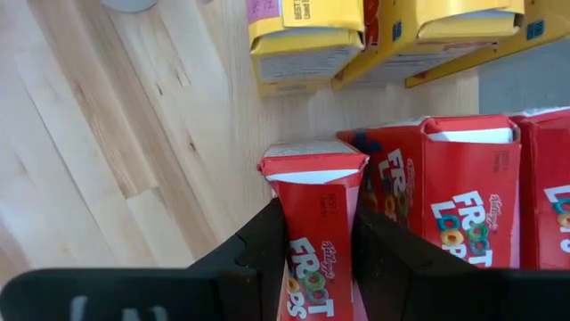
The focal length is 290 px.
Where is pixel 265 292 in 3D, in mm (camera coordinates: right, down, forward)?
(-5, 33, 73)

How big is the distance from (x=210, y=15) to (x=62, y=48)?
0.175 meters

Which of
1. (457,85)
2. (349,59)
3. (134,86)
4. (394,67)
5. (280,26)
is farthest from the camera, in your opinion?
(134,86)

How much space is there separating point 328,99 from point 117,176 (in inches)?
11.06

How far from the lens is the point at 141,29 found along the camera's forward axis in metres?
0.337

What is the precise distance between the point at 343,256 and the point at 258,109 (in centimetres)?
13.6

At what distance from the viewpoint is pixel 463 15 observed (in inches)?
3.74

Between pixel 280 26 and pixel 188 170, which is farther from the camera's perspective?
pixel 188 170

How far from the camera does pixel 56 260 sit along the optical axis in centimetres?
34.9

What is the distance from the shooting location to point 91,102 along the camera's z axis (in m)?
0.338

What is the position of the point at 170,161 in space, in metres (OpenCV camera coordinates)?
(-0.143, 0.000, 0.353)

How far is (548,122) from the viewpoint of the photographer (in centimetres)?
10.7

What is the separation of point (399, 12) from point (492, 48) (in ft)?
0.210

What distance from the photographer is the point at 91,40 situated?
0.332 meters

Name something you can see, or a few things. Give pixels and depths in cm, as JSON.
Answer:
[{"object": "red cereal box", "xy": [318, 234], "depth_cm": 9.5}]

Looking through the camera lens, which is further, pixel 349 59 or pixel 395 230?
pixel 349 59

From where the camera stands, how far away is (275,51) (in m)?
0.096

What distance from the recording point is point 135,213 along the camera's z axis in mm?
354
